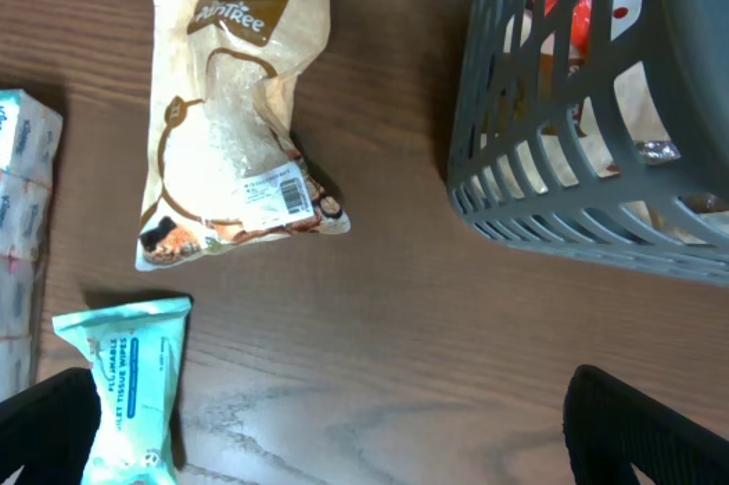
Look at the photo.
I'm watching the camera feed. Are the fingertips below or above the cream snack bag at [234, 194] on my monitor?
below
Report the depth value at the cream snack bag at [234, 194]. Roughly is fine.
about 31 cm
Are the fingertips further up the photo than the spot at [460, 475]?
yes
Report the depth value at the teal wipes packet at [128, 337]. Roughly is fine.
about 29 cm
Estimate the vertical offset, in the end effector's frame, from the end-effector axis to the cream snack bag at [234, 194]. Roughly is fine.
4 cm down
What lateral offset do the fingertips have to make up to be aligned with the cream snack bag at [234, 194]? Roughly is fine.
5 cm left
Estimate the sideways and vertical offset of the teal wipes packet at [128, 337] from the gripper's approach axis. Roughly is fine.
12 cm left / 12 cm down
